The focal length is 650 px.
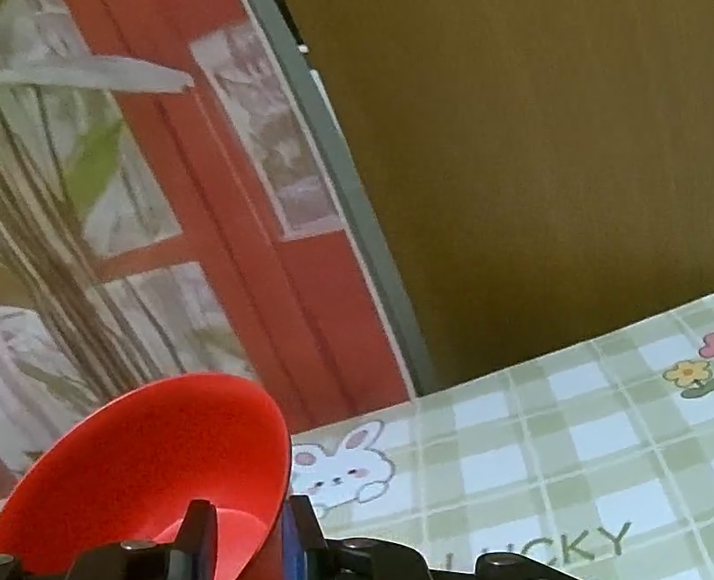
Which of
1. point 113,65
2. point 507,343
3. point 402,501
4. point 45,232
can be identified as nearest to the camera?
point 402,501

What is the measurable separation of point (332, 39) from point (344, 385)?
0.809 ft

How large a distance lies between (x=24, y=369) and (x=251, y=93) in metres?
0.295

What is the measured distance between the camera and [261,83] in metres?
0.401

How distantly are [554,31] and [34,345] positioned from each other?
449 mm

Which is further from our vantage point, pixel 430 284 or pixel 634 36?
pixel 430 284

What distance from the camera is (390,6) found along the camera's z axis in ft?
1.302

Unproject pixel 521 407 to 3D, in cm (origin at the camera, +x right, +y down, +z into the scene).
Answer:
(10.5, 7.2, 40.4)

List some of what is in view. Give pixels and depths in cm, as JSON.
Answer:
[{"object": "red bowl", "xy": [153, 450], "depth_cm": 20.4}, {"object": "table", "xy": [673, 450], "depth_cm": 31.9}]

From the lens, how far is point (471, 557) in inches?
12.02

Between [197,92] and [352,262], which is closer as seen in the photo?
[197,92]

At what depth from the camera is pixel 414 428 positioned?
1.411 feet

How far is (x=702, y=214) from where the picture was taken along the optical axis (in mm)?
436

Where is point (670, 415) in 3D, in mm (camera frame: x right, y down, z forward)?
(181, 66, 343)

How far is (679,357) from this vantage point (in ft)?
1.278

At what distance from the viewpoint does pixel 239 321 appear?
1.545 feet

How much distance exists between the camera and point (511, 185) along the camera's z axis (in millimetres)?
443

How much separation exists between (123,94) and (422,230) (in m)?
0.220
